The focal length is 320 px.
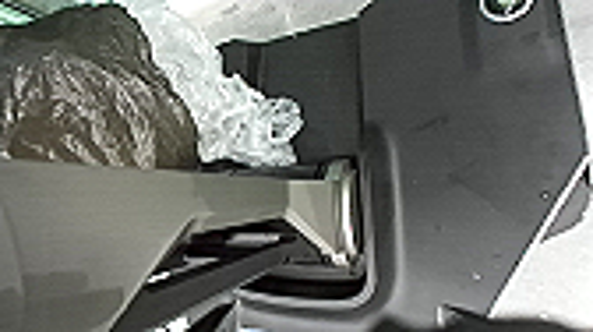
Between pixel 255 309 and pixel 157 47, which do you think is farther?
pixel 255 309

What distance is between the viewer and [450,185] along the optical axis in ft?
1.189

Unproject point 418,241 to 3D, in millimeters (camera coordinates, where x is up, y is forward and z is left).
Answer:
(-86, 361, -140)

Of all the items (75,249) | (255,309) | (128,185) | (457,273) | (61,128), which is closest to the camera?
(75,249)

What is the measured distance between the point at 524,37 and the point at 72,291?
456mm

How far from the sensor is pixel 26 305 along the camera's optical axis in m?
0.093

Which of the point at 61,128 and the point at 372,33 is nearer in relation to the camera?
the point at 61,128

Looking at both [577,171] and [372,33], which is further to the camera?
[372,33]

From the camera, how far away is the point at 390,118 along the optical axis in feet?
1.305

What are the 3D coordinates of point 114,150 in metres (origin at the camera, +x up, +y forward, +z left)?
(0.013, 0.248, 0.141)

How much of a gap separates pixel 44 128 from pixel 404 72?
376 millimetres

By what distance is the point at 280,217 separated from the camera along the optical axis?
0.807ft

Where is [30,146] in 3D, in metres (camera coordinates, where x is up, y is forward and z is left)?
(0.014, 0.226, 0.189)

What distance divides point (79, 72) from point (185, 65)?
0.089 meters

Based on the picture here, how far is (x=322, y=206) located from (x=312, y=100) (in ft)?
0.679

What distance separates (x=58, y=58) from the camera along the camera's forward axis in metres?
0.238

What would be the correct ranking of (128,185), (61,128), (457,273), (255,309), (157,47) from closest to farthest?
(128,185) → (61,128) → (157,47) → (457,273) → (255,309)

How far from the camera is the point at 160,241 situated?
141 millimetres

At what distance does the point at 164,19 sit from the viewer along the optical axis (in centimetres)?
30.3

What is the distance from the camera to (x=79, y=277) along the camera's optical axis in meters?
0.107

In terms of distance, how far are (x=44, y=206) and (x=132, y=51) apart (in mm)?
211

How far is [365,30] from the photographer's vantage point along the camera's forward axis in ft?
1.401

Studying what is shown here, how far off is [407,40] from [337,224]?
258mm
